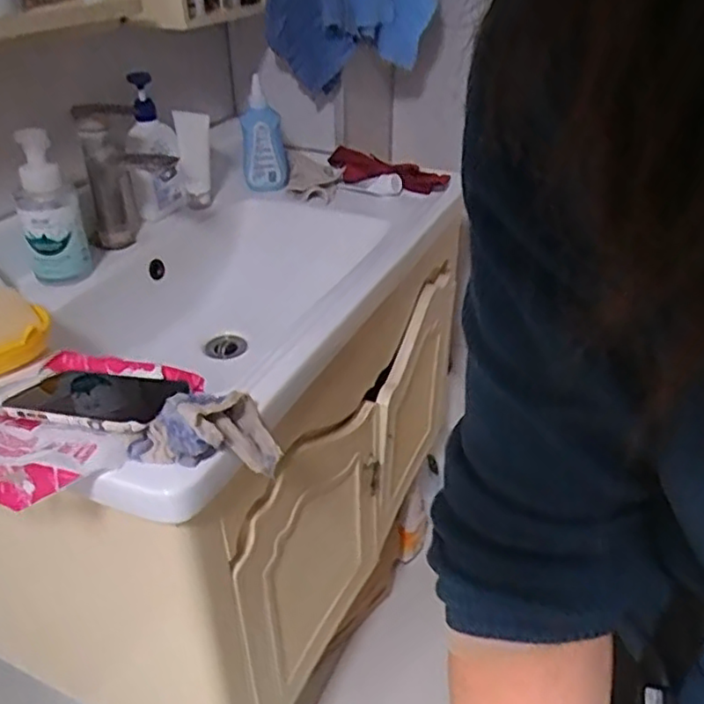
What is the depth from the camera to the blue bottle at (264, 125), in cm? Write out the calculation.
Edge pixels: (256, 73), (264, 192)
Actual size across the view ≈ 20.2 cm
Apparent size = √((264 − 256)² + (192 − 73)²) = 119 px
Focal length ≈ 660 px
Distance from the camera = focal length × actual size / apparent size = 660 × 20.2 / 119 = 112.0 cm
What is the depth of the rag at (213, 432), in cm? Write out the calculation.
Edge pixels: (134, 440), (281, 456)
Actual size across the view ≈ 12.6 cm
Apparent size = √((281 − 134)² + (456 − 440)²) = 148 px
Distance from the camera = focal length × actual size / apparent size = 660 × 12.6 / 148 = 56.2 cm
